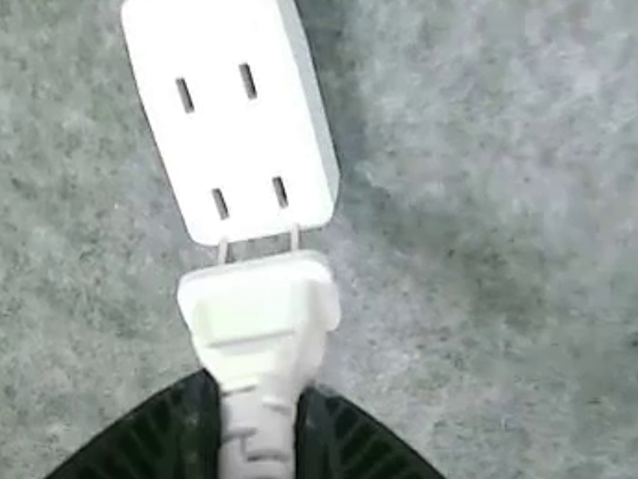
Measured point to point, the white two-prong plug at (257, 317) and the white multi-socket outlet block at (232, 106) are 4.5 centimetres apart.
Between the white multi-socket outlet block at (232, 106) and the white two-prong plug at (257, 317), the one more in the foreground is the white two-prong plug.
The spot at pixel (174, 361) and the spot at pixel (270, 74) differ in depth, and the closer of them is the spot at pixel (270, 74).
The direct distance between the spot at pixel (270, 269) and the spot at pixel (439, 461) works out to 11.2 centimetres.
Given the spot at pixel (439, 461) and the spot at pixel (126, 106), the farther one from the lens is the spot at pixel (439, 461).
